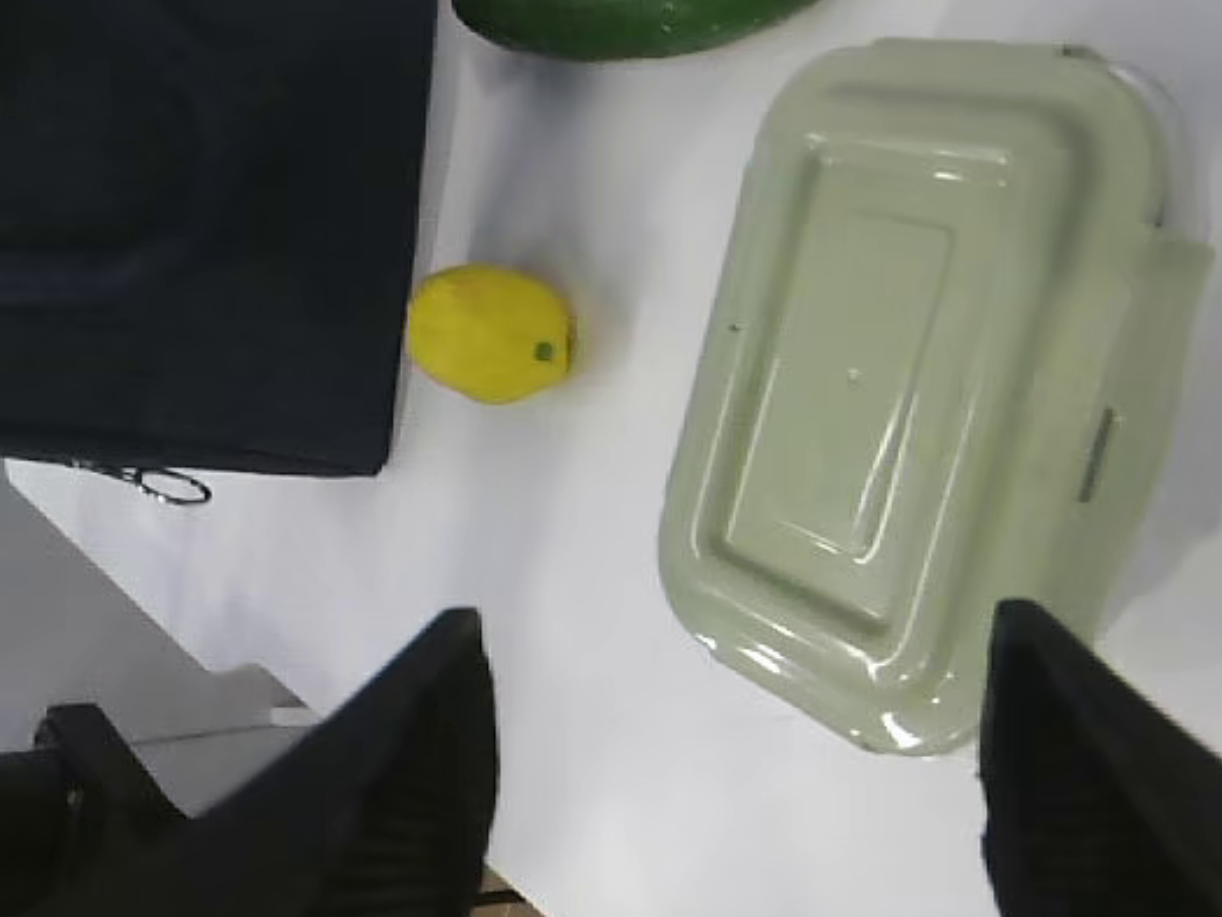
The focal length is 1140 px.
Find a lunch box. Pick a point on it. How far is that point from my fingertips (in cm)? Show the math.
Where the fingertips would meet: at (730, 681), depth ≈ 12.1 cm
Lunch box: at (922, 382), depth ≈ 23.9 cm
Ahead = object depth - fingertip depth = 23.9 - 12.1 = 11.8 cm
Right of the fingertips ≈ 3.9 cm
Down from the fingertips ≈ -3.8 cm
Distance = √(ahead² + right² + down²) = √(11.8² + 3.9² + (-3.8)²) = 13.0 cm
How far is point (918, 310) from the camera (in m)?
0.24
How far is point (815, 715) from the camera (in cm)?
25.2
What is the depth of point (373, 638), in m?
0.48
